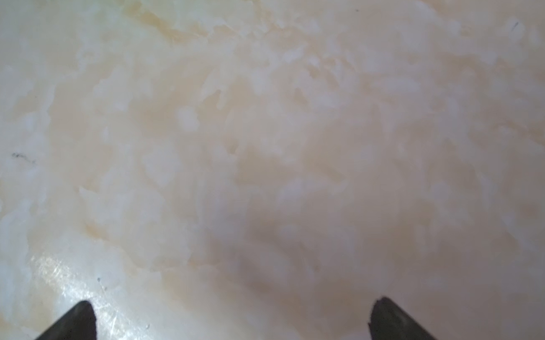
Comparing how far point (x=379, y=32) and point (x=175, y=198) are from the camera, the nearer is point (x=175, y=198).
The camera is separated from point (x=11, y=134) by 6 inches.
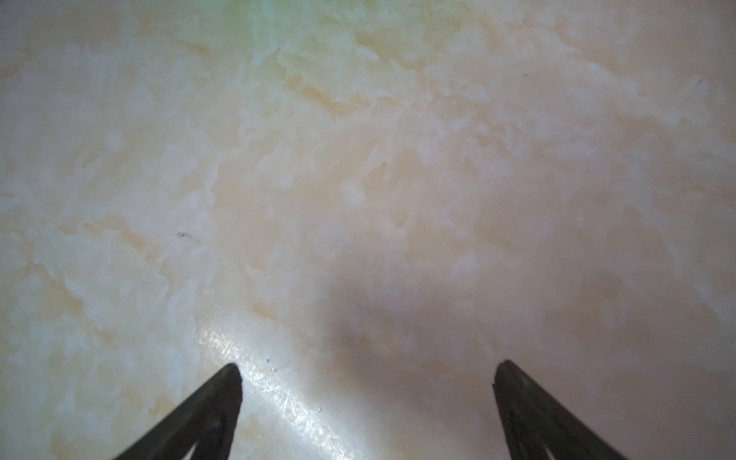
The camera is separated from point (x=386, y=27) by 7 inches.
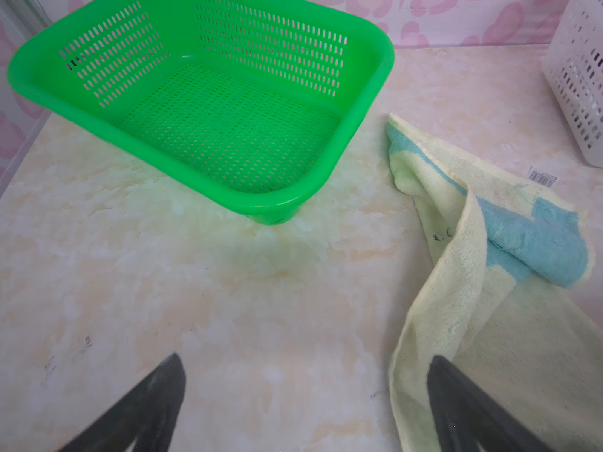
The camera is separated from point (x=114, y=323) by 10 inches.
